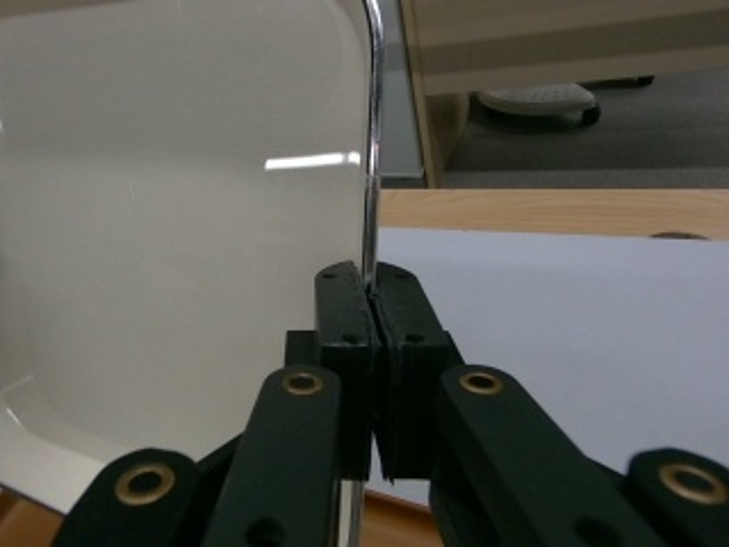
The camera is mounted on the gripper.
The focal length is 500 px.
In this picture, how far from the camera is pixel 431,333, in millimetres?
82 mm
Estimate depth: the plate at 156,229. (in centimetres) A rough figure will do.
16 cm
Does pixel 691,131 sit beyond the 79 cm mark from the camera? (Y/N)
Y
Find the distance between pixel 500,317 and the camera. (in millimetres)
327 mm
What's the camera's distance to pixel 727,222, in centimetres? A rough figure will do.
38 cm
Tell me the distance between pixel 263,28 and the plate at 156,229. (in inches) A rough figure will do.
3 in
